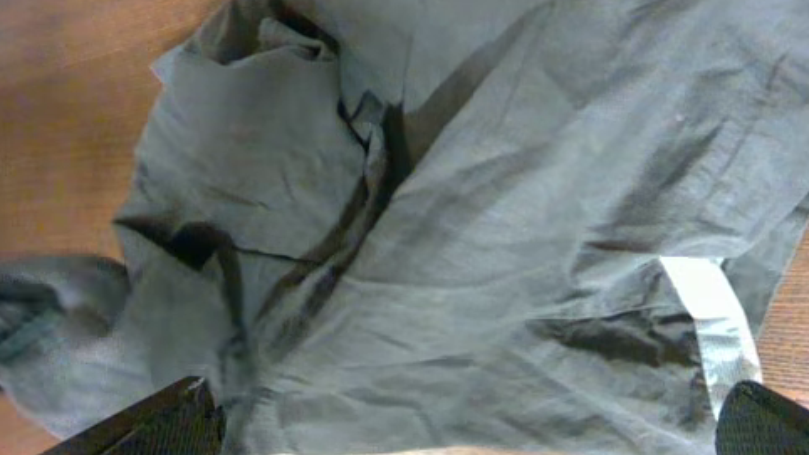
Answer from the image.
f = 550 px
Only counting the approach direction, the grey cloth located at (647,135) is forward of the fingertip plane by 138 mm.
The gripper is lined up with the grey cloth once it moves 70 mm to the right and 7 mm up.
